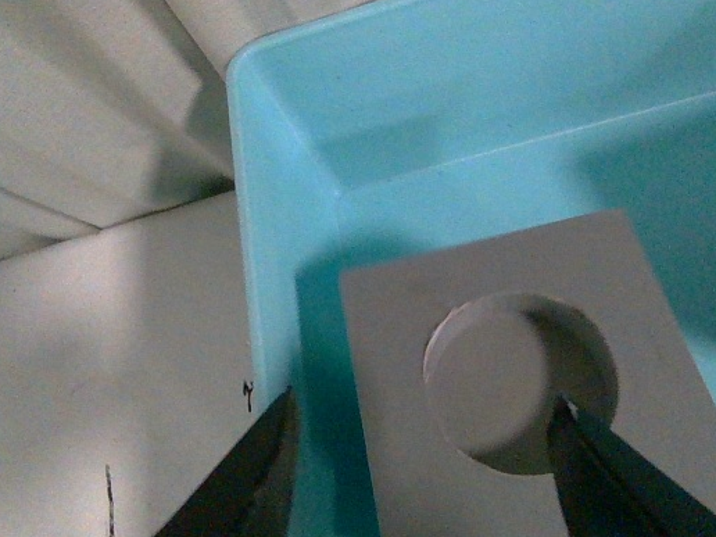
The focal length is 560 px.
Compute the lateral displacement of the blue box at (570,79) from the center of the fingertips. 8.1 centimetres to the right.
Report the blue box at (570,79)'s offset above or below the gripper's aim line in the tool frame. 2.6 centimetres up.
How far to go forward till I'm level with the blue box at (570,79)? ~17.1 centimetres.
